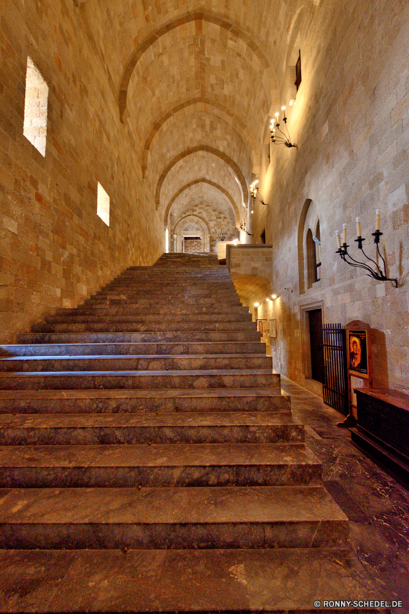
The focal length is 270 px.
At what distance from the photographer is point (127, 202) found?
984 cm

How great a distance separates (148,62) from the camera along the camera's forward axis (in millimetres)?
9523

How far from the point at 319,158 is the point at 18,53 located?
5.50 meters

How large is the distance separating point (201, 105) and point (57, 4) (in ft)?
32.5

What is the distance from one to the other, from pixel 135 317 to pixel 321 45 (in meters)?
6.79

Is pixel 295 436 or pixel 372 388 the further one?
pixel 372 388

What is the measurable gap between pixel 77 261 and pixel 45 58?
11.6 ft

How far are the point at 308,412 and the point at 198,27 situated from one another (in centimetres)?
1330

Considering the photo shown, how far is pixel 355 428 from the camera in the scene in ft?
12.1

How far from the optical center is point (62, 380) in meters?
2.98

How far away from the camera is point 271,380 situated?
3033mm

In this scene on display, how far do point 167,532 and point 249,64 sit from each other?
13689 mm

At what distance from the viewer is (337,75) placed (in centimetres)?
479

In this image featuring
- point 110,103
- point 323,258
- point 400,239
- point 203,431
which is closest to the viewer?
point 203,431

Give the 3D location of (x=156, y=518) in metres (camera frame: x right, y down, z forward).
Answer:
(-0.31, 1.39, 1.75)

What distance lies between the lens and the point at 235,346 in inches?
150

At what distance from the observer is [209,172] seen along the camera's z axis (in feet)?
63.4

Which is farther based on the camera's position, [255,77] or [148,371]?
[255,77]

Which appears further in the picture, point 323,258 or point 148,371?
point 323,258

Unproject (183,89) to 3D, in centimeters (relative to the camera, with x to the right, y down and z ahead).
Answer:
(-94, -992, 1212)

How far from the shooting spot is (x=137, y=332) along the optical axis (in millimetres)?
4504

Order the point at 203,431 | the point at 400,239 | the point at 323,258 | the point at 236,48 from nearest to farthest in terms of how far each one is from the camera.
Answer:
the point at 203,431, the point at 400,239, the point at 323,258, the point at 236,48

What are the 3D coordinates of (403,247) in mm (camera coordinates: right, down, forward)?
(2339, -696, 3113)
